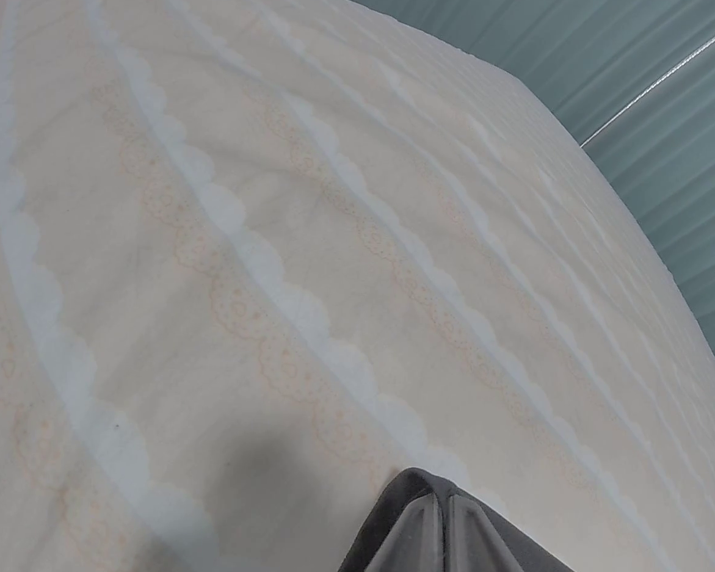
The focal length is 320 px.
Which one's further back, pixel x=480, y=56 or pixel x=643, y=510? -> I think pixel x=480, y=56.
nearer the camera? pixel x=314, y=129 or pixel x=193, y=156 -> Pixel x=193, y=156 is closer.
Measure how far pixel x=480, y=56 and pixel x=203, y=357 are from each other. In centimeters, please. -> roughly 175.1 cm
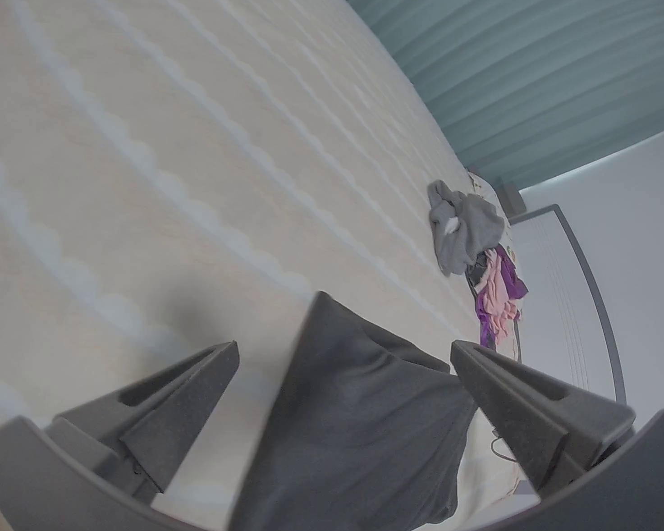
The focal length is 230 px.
Which one's further back, pixel x=184, y=151 or pixel x=378, y=118? -> I think pixel x=378, y=118.
nearer the camera? pixel x=141, y=340 or pixel x=469, y=105 -> Pixel x=141, y=340 is closer.
Measure how far pixel x=382, y=327 and pixel x=340, y=88 are from each other. In centimeters, please. -> roughly 36.5 cm
